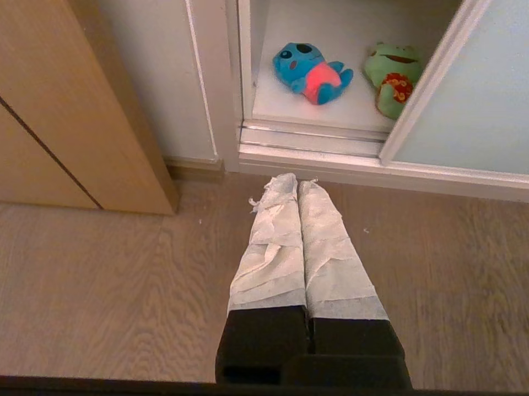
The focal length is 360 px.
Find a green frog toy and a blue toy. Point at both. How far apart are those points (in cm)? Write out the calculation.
Green frog toy: pixel (393, 77), depth ≈ 78.5 cm
Blue toy: pixel (311, 74), depth ≈ 78.0 cm
Gap in the image plane ≈ 18.1 cm
Depth gap = 78.5 - 78.0 = 0.5 cm
Total distance = √(gap in the image plane² + depth gap²) = √(18.1² + 0.5²) = 18.1 cm
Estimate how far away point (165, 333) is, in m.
0.70
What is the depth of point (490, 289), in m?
0.74
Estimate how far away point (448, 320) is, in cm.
71.5
